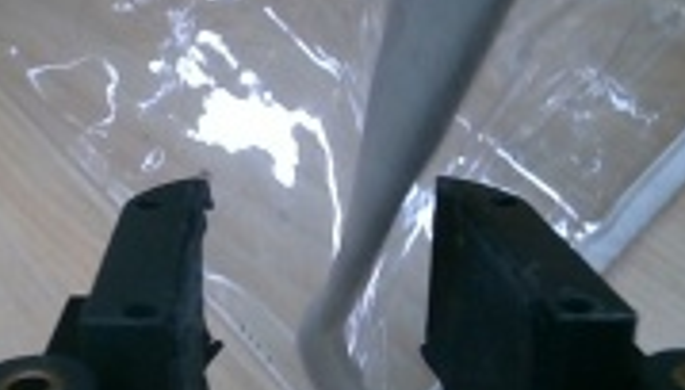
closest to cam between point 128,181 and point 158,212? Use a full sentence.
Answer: Measured from the camera, the closer of point 128,181 and point 158,212 is point 158,212.
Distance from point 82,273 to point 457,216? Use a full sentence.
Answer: The actual distance between point 457,216 and point 82,273 is close to 0.156 m.
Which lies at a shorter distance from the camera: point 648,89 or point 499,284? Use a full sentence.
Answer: Of point 648,89 and point 499,284, the shallower in depth is point 499,284.
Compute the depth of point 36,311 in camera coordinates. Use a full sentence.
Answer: Point 36,311 appears at a camera distance of 0.223 m.
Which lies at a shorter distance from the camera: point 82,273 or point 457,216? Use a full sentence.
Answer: Between point 82,273 and point 457,216, the one that comes first in depth is point 457,216.
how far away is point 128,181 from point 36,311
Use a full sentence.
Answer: Going straight from point 36,311 to point 128,181 covers 0.047 m.
